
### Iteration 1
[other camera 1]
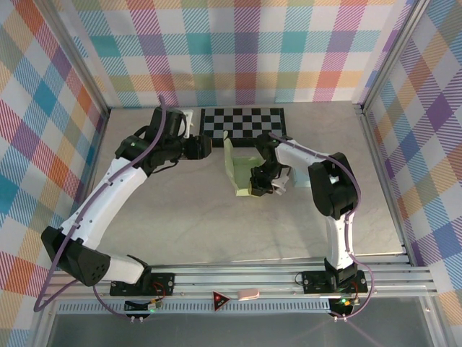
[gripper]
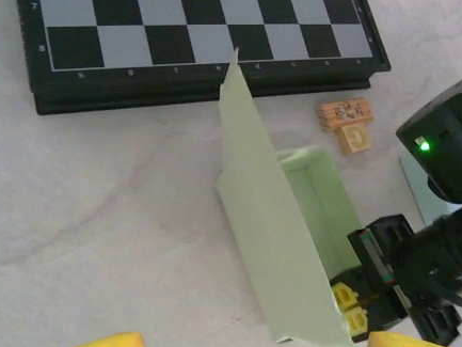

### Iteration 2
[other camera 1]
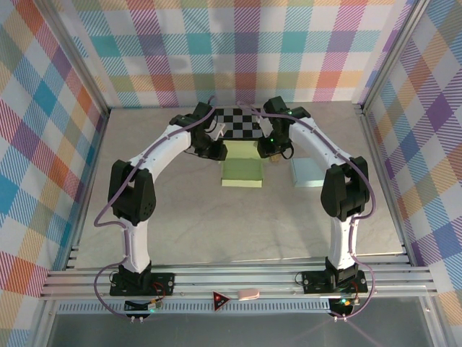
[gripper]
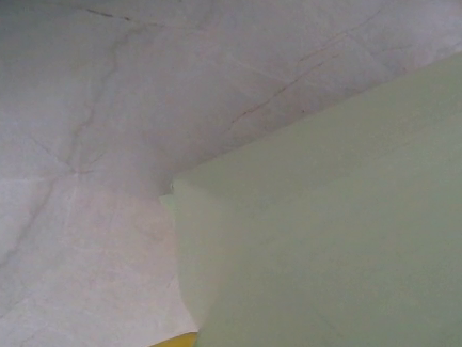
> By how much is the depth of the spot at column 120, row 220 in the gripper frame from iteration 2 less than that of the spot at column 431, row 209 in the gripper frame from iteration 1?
25.7 cm
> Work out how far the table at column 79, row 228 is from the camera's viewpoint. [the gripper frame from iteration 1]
35.1 cm
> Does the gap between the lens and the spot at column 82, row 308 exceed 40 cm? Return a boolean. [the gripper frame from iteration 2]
false
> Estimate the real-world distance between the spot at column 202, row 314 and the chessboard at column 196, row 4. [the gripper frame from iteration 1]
28.7 cm
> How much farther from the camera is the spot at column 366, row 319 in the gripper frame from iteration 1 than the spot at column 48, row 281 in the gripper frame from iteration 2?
11.9 cm
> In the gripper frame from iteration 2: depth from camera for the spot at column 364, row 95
21.5 cm
